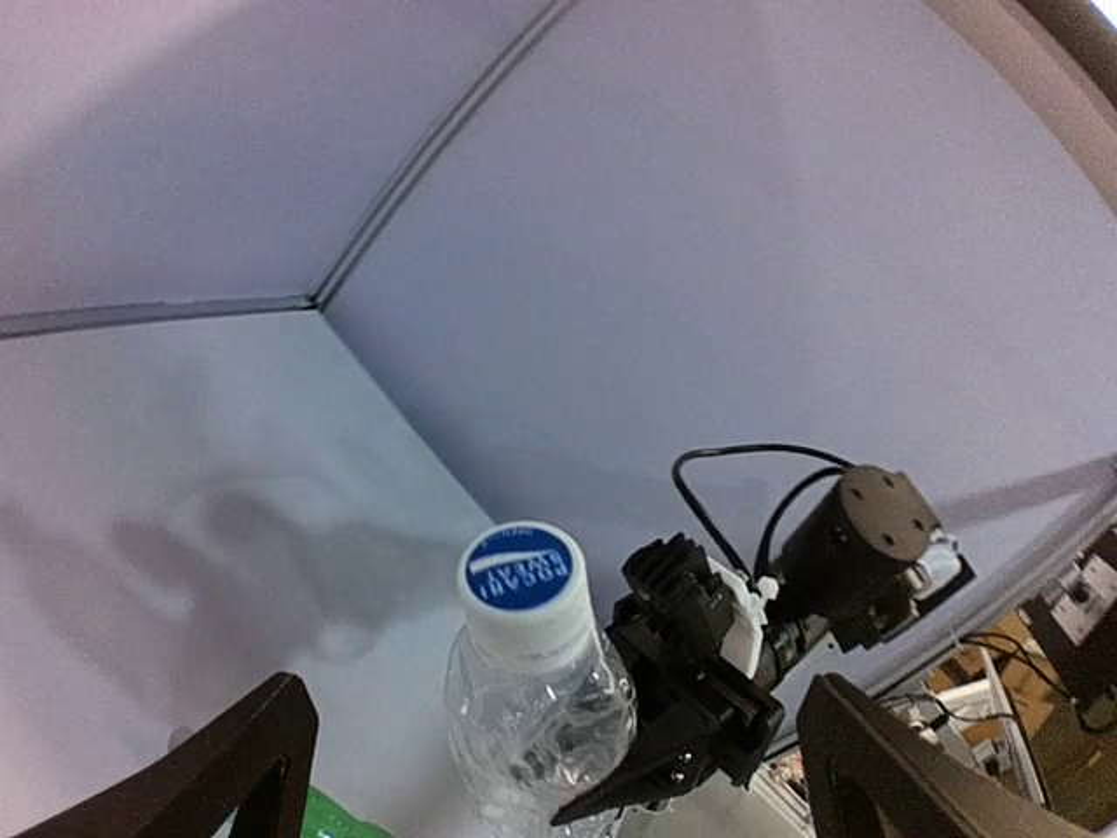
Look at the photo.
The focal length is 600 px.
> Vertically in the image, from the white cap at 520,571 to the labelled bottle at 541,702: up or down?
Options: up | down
down
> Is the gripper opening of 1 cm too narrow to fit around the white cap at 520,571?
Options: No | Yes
Yes
